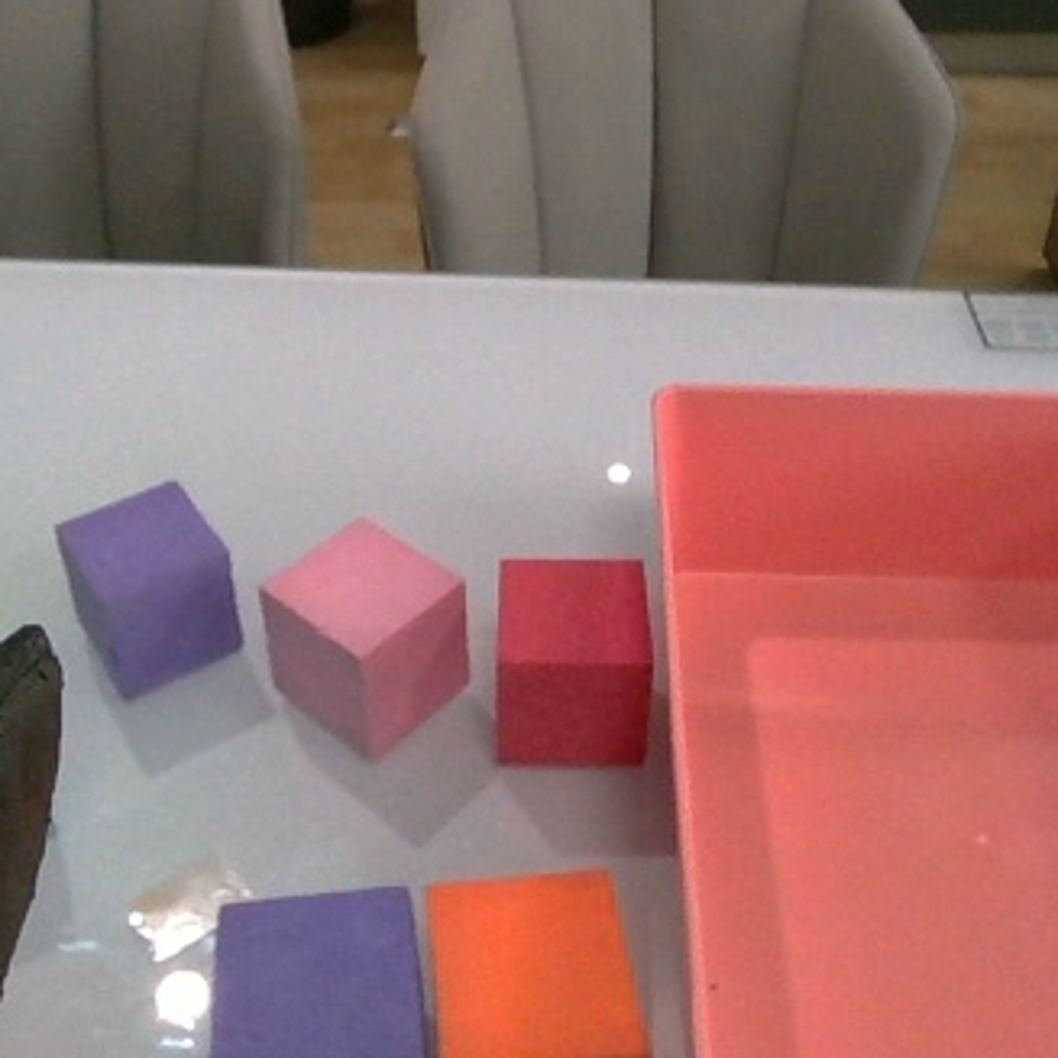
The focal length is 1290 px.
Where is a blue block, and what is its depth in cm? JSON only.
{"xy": [150, 574], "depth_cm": 55.0}
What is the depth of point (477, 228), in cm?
100.3
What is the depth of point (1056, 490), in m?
0.589
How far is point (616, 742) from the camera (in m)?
0.524
